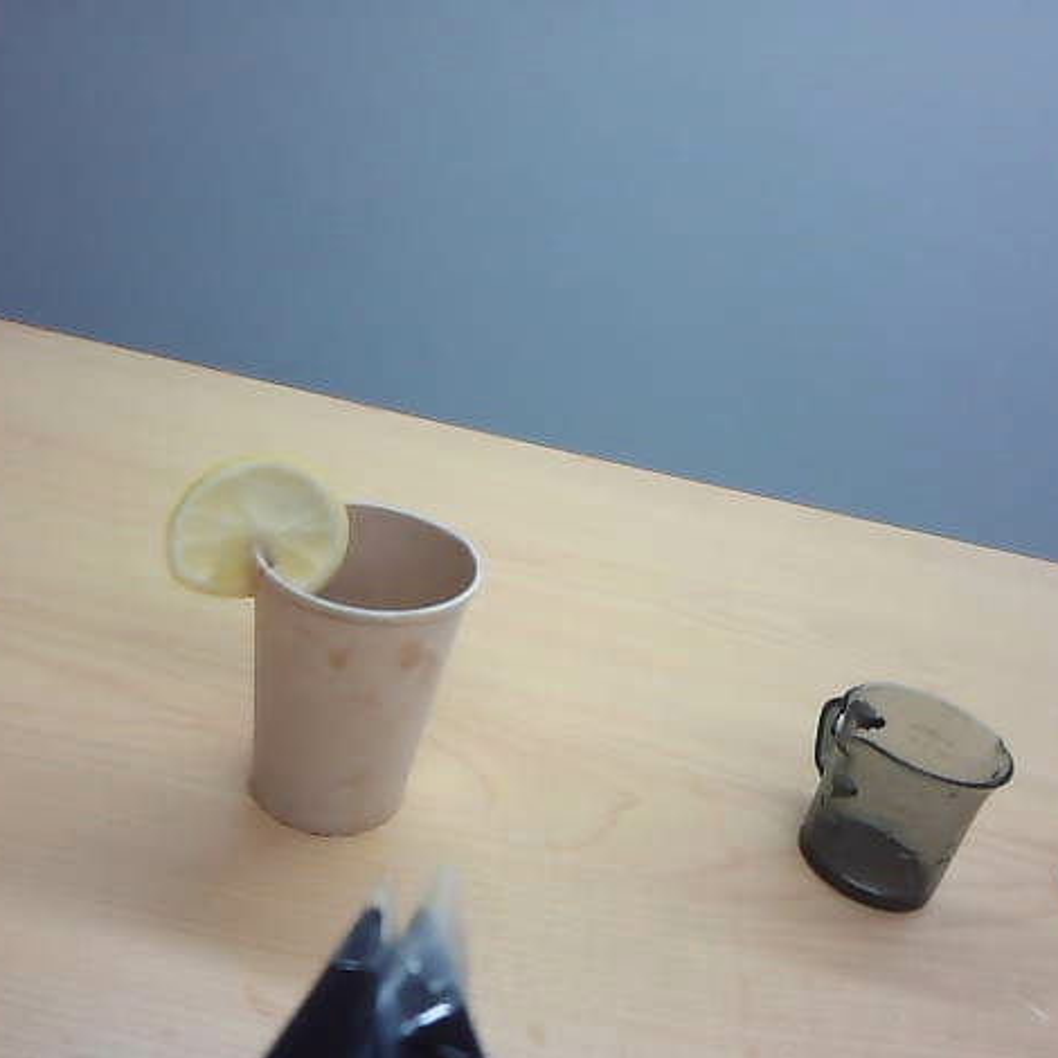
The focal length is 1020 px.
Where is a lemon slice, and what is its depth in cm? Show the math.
Pixel: (250, 505)
Endpoints: (169, 527), (347, 527)
Apparent size = 347 - 169 = 178 px
Real size ~ 5.4 cm
Depth = focal length * real size / apparent size = 1020 * 5.4 / 178 = 30.9 cm
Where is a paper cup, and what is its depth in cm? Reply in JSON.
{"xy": [350, 658], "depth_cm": 29.9}
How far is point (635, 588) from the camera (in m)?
0.554
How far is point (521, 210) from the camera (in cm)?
67.7
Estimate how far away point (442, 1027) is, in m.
0.080
